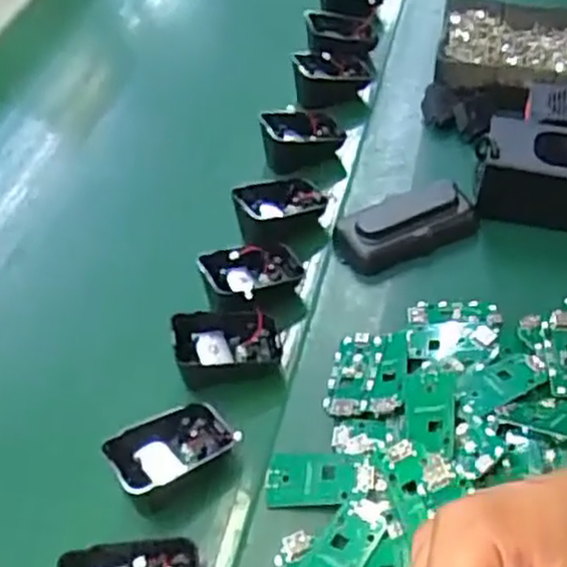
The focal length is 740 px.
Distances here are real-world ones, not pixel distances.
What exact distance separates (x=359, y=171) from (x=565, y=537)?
419mm

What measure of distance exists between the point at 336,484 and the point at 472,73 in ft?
1.296

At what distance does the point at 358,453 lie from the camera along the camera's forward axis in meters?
0.432

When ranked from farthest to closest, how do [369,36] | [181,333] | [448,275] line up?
[369,36] → [448,275] → [181,333]

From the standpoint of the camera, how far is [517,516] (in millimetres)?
244

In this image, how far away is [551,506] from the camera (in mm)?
249

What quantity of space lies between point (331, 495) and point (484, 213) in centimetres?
25.6

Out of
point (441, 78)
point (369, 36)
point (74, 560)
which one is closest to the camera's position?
point (74, 560)

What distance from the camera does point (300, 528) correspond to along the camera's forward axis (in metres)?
0.416

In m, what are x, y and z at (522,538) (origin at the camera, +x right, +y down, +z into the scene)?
(0.082, 0.087, 0.241)

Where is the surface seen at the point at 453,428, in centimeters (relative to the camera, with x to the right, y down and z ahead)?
(10.1, 8.6, 42.6)

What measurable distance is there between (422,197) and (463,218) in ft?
0.114

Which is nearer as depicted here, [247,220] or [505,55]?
[247,220]

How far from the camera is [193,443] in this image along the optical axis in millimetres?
457

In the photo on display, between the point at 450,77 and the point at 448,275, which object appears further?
the point at 450,77

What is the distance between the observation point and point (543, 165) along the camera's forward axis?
524 millimetres

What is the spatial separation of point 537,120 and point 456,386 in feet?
0.806

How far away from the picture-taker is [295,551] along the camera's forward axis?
40.5cm

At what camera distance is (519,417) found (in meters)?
0.417

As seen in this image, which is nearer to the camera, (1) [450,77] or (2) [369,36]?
(1) [450,77]

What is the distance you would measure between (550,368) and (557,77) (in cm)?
29.5

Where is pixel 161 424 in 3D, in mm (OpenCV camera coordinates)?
(-72, 86, 458)

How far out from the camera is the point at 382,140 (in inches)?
25.15
